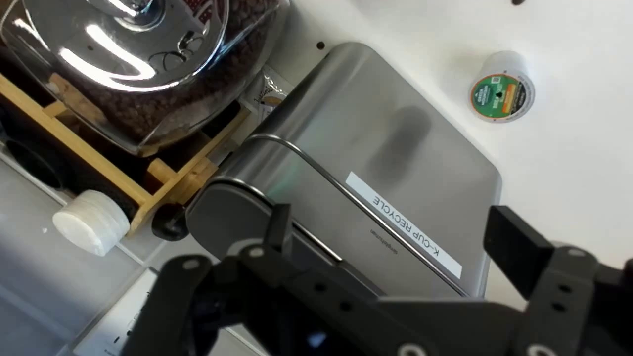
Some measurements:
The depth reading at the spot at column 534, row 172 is 37 centimeters.
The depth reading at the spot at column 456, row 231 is 31 centimeters.
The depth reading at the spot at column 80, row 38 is 24 centimeters.
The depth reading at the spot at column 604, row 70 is 29 centimeters.
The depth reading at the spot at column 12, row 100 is 34 centimeters.
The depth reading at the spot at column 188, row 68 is 25 centimeters.
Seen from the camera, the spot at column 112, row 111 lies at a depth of 29 centimeters.
